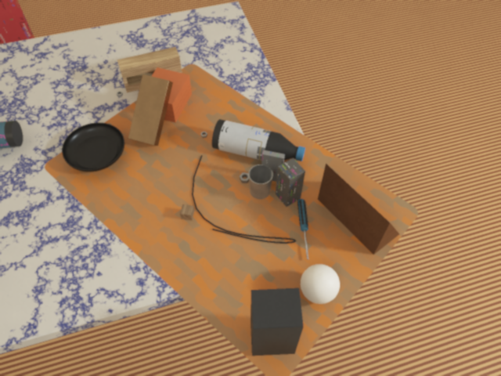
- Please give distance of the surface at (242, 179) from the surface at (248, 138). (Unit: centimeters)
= 8.5
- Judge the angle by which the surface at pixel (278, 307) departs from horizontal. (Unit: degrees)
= 0
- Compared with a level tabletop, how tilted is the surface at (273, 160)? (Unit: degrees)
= 89
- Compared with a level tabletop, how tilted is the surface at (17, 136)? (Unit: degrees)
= 90
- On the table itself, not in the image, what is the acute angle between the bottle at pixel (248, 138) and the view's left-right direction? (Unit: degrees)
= 17
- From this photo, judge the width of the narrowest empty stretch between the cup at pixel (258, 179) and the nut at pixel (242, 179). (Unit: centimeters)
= 1.0
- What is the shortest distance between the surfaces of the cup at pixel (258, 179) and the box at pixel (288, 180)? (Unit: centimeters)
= 0.9
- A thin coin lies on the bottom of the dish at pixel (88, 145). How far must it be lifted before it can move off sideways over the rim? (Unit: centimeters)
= 2.1
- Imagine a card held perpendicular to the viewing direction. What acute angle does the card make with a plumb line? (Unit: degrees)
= 56
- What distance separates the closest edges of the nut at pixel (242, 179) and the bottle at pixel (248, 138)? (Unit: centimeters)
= 3.6
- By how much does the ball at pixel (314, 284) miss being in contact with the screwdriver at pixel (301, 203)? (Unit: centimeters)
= 3.1
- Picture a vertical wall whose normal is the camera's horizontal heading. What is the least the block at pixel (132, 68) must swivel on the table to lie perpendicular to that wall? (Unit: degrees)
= 69
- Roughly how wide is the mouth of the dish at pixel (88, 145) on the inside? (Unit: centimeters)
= 12.6
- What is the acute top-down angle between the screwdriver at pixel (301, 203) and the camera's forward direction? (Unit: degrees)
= 2
